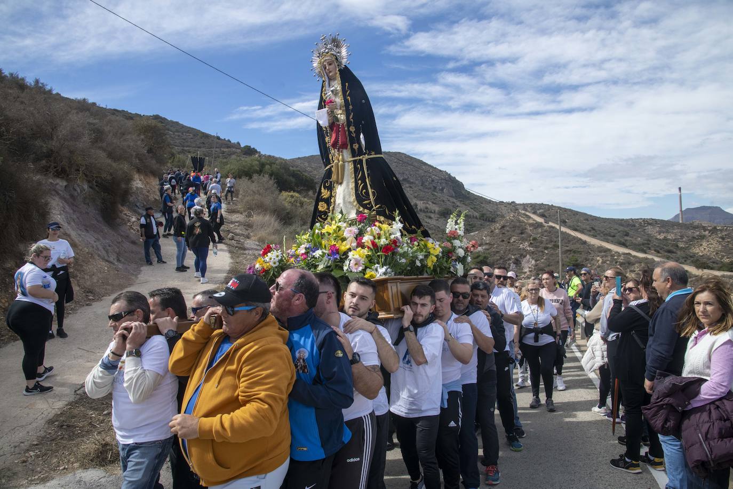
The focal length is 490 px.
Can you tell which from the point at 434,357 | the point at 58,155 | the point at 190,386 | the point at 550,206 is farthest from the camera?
the point at 550,206

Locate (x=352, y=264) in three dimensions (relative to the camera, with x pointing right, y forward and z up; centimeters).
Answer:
(-13, 460, -19)

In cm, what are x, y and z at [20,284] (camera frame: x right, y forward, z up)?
(-427, 603, -50)

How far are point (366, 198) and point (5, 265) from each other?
28.6ft

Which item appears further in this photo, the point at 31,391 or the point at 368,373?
the point at 31,391

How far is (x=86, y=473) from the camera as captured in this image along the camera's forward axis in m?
4.73

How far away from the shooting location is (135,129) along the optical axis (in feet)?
112

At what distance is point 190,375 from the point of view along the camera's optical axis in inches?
115

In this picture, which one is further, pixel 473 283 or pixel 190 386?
pixel 473 283

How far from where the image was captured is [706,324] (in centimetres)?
361

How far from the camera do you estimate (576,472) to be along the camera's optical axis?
4.96 m

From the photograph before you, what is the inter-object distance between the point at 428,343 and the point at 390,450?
2.35 m

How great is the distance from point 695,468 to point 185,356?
137 inches

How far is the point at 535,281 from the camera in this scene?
7285 millimetres

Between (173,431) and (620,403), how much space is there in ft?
20.7

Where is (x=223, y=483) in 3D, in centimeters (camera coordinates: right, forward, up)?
(-73, 250, -122)

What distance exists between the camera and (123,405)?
120 inches

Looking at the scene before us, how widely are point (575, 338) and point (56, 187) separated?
1593cm

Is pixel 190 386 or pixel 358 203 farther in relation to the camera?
pixel 358 203

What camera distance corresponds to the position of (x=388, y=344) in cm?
356

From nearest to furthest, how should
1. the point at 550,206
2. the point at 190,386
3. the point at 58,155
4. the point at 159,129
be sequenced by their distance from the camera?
the point at 190,386, the point at 58,155, the point at 159,129, the point at 550,206

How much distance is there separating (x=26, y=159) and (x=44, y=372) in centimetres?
1009

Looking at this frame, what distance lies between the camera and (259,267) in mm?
5297
